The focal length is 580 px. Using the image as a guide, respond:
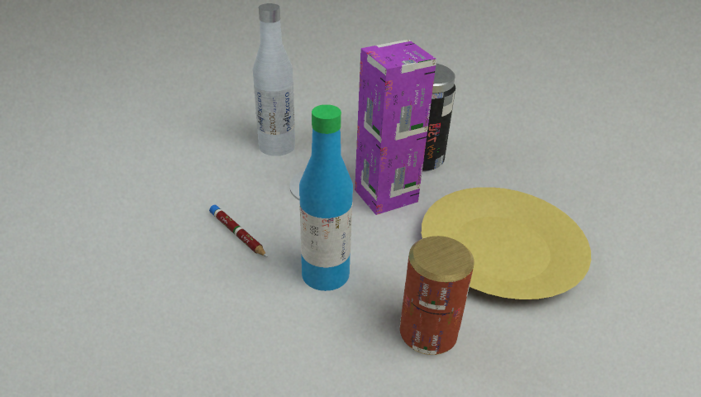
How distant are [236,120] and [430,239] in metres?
0.534

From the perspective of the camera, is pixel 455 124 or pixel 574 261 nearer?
pixel 574 261

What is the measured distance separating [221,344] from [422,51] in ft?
1.392

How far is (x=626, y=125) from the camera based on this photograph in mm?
1048

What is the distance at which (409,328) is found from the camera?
62.7cm

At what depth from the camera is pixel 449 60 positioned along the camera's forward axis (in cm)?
124.2

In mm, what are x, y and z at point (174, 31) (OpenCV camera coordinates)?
(-400, -378, 1321)

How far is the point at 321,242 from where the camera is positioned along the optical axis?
66.1 centimetres

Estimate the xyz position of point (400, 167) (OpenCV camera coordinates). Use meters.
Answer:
(0.068, -0.042, 0.794)

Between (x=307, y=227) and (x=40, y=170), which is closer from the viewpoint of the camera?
(x=307, y=227)

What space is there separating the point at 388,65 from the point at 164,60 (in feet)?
2.217

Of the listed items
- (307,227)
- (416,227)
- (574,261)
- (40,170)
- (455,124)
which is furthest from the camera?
(455,124)

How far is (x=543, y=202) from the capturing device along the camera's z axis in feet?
2.715

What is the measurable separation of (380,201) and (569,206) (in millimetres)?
284

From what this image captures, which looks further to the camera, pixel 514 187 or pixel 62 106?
pixel 62 106

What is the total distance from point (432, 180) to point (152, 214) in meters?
0.415

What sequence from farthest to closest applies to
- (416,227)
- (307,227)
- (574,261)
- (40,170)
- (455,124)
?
(455,124), (40,170), (416,227), (574,261), (307,227)

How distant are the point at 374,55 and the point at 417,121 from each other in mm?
105

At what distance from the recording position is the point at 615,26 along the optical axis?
1430 mm

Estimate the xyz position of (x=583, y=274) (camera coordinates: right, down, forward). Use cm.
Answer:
(28.6, 9.3, 71.5)

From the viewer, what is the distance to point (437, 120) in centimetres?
85.4

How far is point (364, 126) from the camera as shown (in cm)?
78.4

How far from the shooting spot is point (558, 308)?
2.289 feet
